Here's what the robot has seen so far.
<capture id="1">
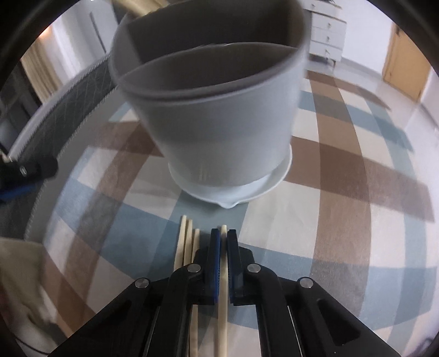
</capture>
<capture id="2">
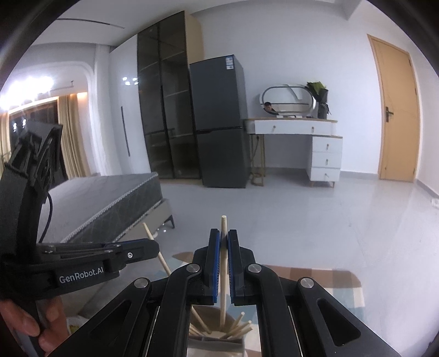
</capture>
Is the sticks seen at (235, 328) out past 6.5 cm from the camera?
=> yes
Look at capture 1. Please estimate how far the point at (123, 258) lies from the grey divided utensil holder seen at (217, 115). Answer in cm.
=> 14.5 cm
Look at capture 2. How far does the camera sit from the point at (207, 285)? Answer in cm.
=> 7.1 cm
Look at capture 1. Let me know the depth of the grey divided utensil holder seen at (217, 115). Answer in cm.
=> 6.1 cm
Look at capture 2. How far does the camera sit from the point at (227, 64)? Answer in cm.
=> 129.0 cm
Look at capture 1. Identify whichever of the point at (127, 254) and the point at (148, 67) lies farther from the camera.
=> the point at (127, 254)
